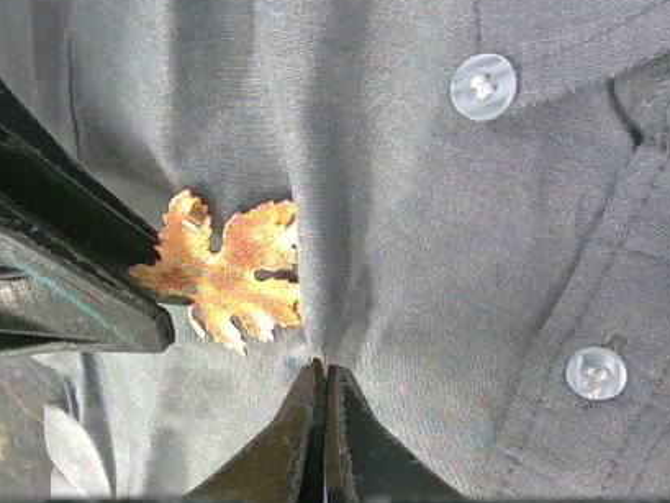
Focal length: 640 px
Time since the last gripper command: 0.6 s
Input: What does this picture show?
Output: The picture shows a metallic orange leaf shape partly covered by a fold of a grey buttoned garment, with dark gripper jaws nearby.
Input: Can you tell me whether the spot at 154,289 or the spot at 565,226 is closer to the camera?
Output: spot at 565,226
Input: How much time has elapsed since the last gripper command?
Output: 0.6 s
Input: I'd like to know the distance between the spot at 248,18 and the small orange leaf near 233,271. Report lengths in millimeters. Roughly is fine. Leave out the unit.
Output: 61
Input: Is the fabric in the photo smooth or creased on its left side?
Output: Creased, with loose folds
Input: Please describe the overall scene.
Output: A grey garment with pale buttons fills most of the view, its cloth gathered into folds. A shiny, copper-coloured leaf-shaped item lies partly beneath one of the folds. Dark gripper parts reach in from the left and bottom edges.
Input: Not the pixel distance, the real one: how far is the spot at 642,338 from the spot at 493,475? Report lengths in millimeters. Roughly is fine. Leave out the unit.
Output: 51
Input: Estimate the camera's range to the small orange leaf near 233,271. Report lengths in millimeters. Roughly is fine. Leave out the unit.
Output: 166
